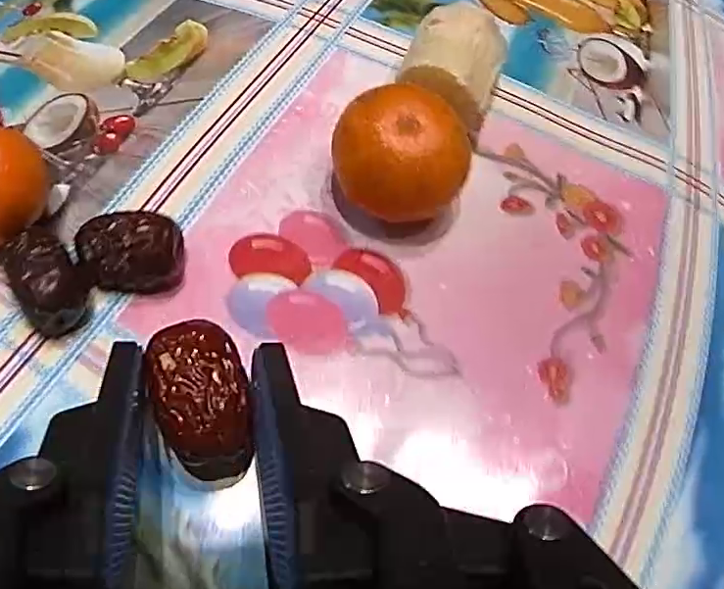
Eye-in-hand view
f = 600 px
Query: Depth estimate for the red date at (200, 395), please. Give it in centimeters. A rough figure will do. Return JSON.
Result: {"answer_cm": 11}
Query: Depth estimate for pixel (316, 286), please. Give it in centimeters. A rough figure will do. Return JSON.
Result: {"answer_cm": 15}
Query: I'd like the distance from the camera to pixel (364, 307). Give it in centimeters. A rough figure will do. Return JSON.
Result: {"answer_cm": 15}
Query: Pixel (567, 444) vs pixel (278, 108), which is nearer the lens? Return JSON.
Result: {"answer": "pixel (567, 444)"}
